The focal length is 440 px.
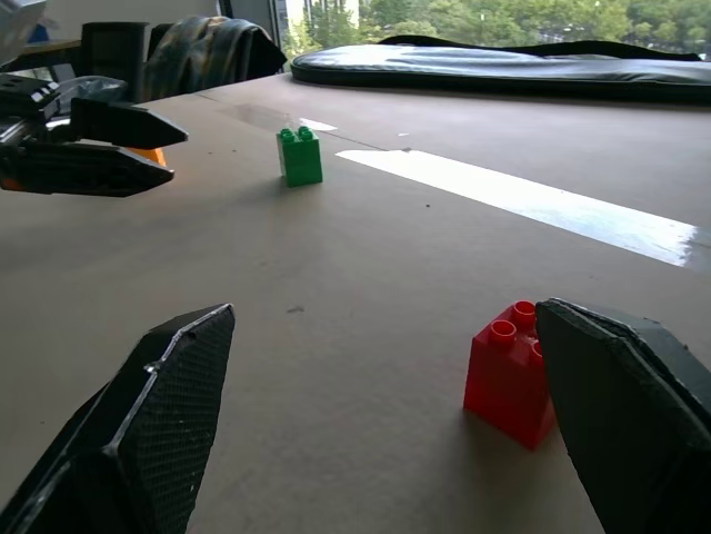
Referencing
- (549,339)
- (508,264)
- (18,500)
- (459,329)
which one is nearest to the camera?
(18,500)

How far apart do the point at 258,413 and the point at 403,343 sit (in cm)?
7.4

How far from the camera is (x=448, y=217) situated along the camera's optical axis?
31.7 cm

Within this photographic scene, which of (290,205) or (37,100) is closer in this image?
(37,100)

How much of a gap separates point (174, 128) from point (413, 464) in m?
0.276

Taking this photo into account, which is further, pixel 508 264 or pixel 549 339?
pixel 508 264

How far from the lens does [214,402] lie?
88mm

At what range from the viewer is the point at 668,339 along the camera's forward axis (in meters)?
0.071

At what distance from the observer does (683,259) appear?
9.95 inches

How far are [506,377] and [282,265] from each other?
161mm

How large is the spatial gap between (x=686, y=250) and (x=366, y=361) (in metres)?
0.210

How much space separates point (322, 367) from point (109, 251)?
7.49 inches

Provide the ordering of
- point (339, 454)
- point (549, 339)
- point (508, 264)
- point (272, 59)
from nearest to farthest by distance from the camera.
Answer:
point (549, 339) < point (339, 454) < point (508, 264) < point (272, 59)

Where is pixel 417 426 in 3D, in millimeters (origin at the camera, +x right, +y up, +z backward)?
(28, -63, -173)

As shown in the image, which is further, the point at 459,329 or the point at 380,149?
the point at 380,149

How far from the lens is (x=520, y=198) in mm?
335

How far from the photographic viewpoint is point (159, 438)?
6.5 centimetres

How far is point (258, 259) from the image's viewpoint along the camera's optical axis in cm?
28.5

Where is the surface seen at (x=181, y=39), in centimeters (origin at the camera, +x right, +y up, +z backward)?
(-40.3, 55.5, -107.5)

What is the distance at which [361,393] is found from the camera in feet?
0.619

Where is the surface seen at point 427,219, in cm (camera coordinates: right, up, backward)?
(5.8, 3.3, -31.7)

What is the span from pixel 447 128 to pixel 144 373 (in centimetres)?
48.4

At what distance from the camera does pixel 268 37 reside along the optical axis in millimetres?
1028
